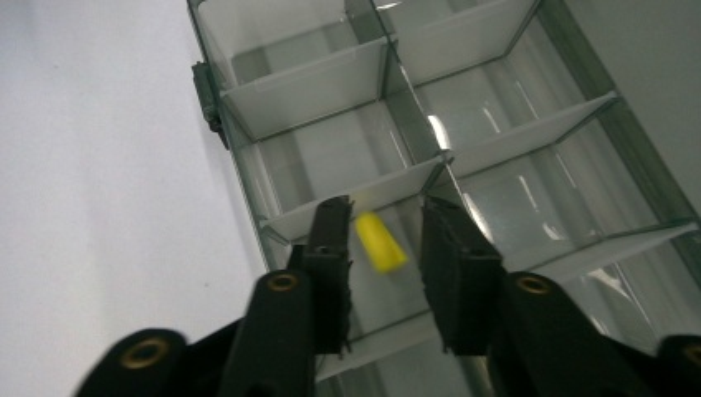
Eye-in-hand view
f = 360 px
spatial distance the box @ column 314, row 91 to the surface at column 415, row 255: 7.7 cm.
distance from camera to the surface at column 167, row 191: 15.9 cm.
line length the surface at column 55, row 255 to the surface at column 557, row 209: 21.6 cm.
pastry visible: No.
